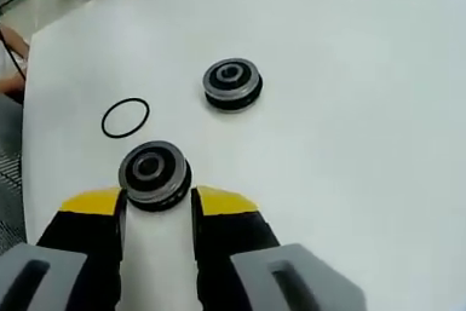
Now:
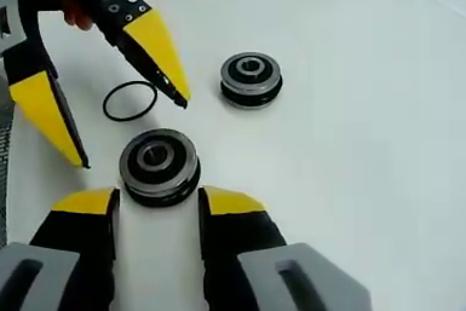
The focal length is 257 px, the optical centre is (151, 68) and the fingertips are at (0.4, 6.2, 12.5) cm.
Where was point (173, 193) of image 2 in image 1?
[167, 198]
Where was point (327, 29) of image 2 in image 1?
[305, 22]
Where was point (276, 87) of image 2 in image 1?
[257, 88]
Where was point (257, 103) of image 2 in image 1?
[240, 106]
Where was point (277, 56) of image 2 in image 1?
[258, 57]
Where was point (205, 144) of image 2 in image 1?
[194, 151]
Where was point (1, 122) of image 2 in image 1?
[12, 150]
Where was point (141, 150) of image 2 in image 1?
[135, 162]
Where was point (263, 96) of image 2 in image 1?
[245, 98]
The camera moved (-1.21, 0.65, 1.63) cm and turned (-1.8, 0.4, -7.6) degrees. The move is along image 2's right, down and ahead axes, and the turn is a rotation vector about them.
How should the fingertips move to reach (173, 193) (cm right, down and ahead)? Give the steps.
Same point in image 1: (167, 198)
Lens distortion: large, but it mostly cancels out here
Without the rotation = (167, 198) rotated by (1.8, -0.4, 7.6) degrees = (148, 189)
Parallax in x = 148 - 173 = -25 px
Pixels from centre = 148 - 151 = -3 px
Depth = (focal length * move right - pixels from centre * move ahead) / parallax = (257 * (-1.21) - (-3) * 1.63) / (-25) = (-310.97 - (-4.89)) / (-25) = -306.08 / (-25) = 12.2 cm
Right of the camera ~ 1.1 cm
Down from the camera ~ 6.5 cm
From the fingertips = (right, down, depth) - fingertips = (1.1, 6.5, 12.2) - (0.4, 6.2, 12.5) = (0.7, 0.3, -0.3) cm
Would closing now pinch that exact spot? yes
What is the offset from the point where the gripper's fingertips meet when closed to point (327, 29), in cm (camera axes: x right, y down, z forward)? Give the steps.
Same point in image 1: (305, 22)
Lens distortion: too large to triangulate
Depth ~ 20.8 cm
Right of the camera ~ 17.4 cm
Down from the camera ~ -3.9 cm
From the fingertips = (right, down, depth) - fingertips = (17.4, -3.9, 20.8) - (0.4, 6.2, 12.5) = (17.0, -10.1, 8.3) cm
Would closing now pinch that exact spot? no
